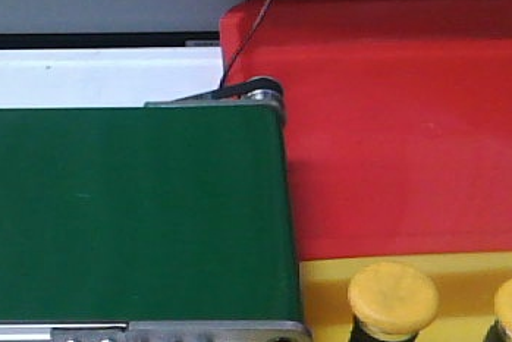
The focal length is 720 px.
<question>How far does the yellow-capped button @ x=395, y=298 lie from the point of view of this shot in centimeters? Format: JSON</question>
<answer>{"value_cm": 30.7}</answer>
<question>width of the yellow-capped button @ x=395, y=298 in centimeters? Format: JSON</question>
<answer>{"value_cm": 3.7}</answer>
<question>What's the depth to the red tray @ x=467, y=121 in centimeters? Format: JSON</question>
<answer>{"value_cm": 49.6}</answer>
